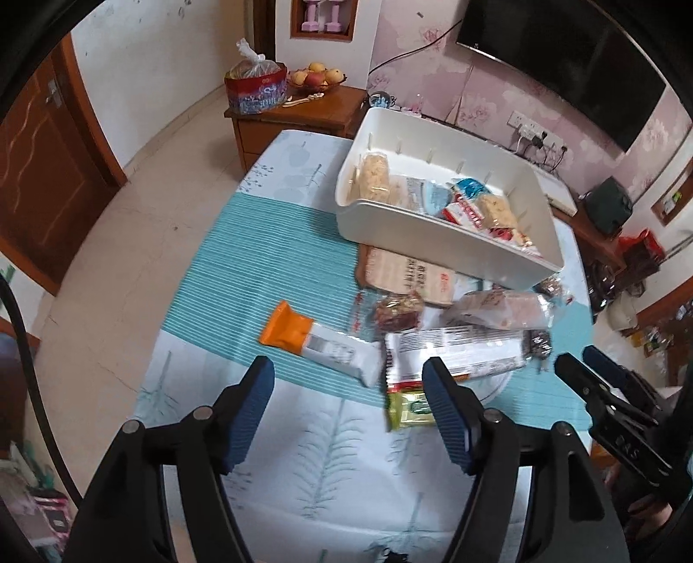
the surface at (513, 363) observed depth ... 24.8cm
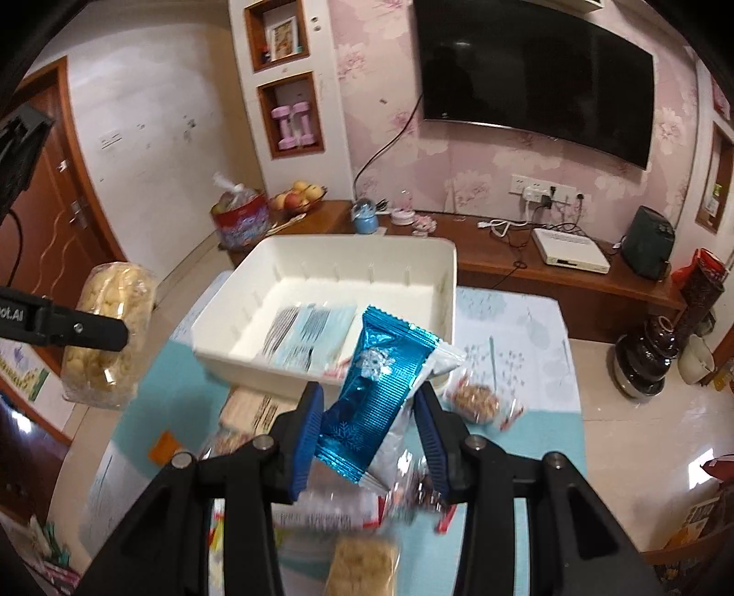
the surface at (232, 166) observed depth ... 212.8cm
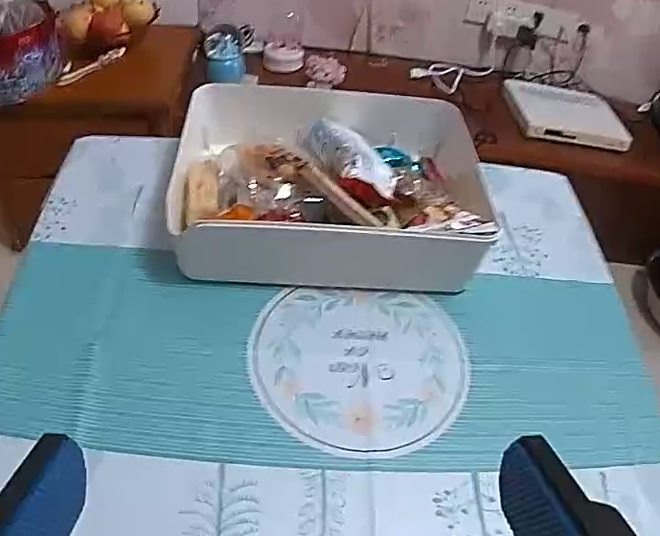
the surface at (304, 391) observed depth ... 50.2cm
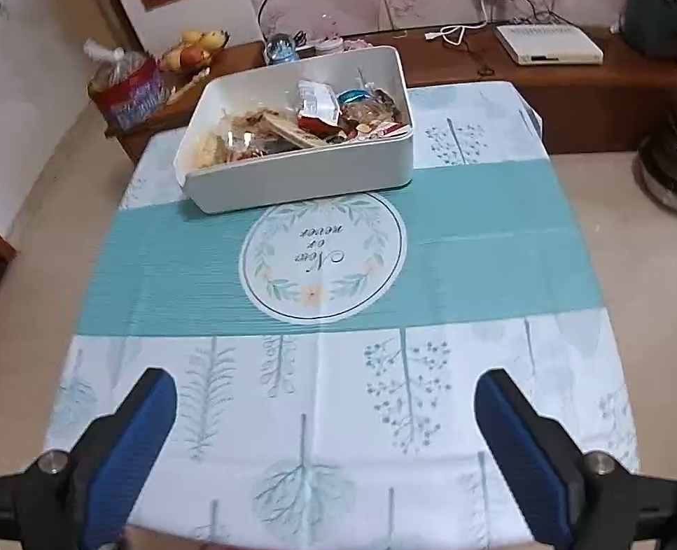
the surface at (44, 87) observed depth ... 188.1cm
